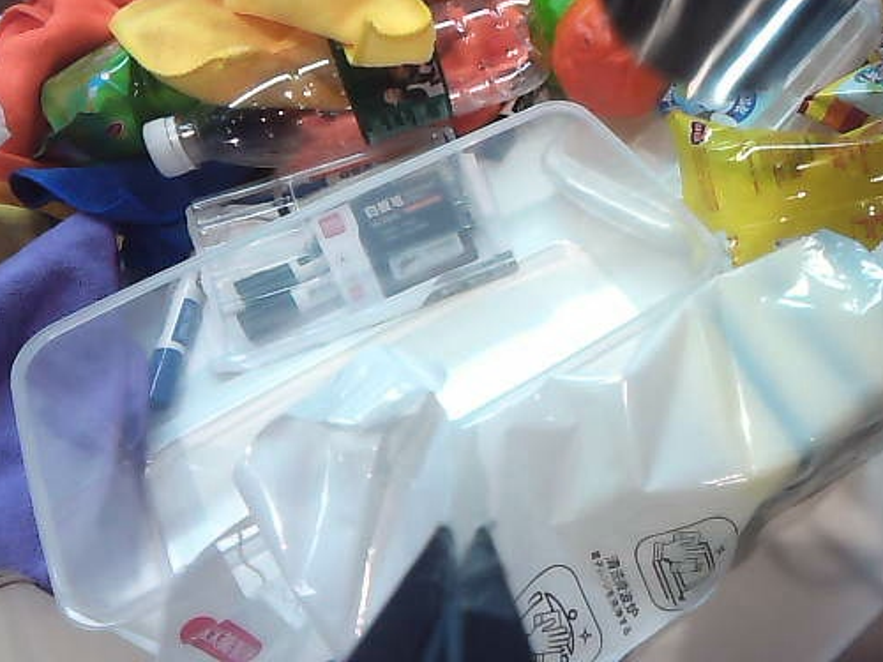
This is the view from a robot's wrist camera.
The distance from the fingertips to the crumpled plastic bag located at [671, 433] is 20 cm.
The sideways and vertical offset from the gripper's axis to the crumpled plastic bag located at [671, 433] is 5 cm to the right and 12 cm down.
